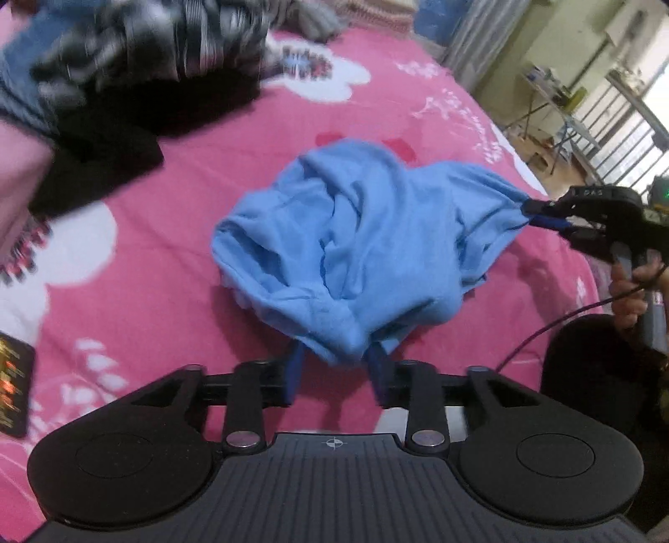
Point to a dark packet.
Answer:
(12, 389)

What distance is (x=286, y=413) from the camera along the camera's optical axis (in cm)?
18.6

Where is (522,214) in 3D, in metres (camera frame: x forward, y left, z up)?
(0.279, -0.194, 0.065)

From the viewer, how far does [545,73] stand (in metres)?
1.317

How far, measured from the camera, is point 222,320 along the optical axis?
0.203 m

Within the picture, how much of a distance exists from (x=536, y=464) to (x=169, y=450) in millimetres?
78

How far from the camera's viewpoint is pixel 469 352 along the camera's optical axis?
0.828 ft

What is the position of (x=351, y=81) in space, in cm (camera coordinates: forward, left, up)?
(42.3, -2.4, 30.6)

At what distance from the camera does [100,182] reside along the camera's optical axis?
19.6 cm

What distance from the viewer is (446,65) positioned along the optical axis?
1.400 metres

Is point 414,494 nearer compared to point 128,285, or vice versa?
point 414,494

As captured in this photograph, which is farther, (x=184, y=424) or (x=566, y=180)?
(x=566, y=180)

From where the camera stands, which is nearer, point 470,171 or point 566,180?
point 470,171

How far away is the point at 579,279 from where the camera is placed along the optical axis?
0.377 m

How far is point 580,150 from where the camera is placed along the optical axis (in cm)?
204.8

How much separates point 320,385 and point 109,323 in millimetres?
152

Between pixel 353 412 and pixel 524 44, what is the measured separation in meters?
2.090

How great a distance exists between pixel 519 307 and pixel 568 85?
2.373 metres

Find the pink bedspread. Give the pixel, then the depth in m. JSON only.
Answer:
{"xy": [376, 104], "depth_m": 0.407}
